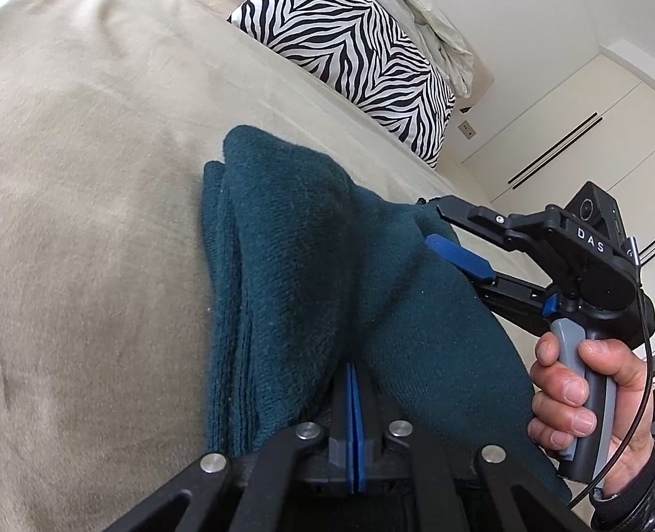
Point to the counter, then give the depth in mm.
No counter in view, so I can't say.
